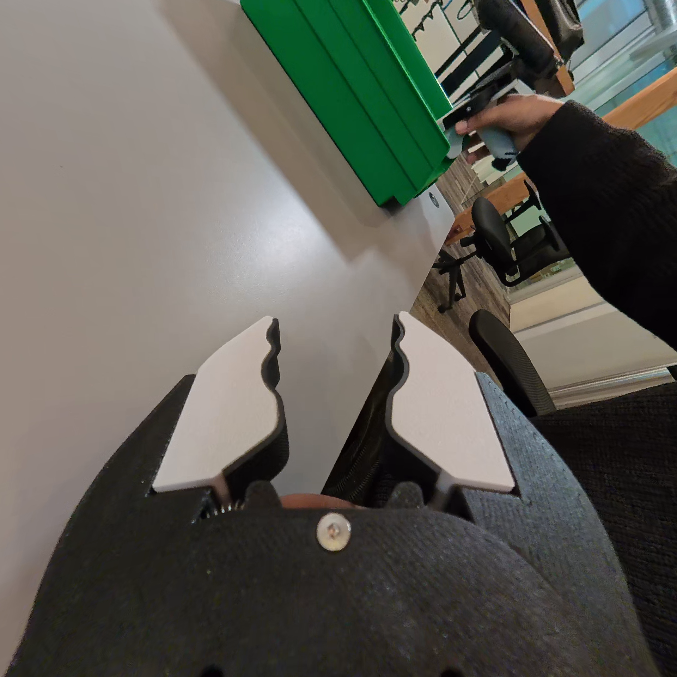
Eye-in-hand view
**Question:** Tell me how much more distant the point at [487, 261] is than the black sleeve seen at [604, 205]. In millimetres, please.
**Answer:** 1590 mm.

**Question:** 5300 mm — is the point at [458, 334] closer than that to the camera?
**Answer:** Yes.

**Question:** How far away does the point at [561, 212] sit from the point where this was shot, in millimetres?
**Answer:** 398 mm.

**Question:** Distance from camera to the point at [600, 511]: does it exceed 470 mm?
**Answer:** No.

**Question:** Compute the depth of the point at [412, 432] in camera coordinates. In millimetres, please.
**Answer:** 72 mm.

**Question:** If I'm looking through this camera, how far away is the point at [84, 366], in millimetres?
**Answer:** 116 mm.

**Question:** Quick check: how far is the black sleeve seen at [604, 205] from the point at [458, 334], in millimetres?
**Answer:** 1980 mm.

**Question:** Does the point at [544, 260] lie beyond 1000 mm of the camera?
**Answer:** Yes.

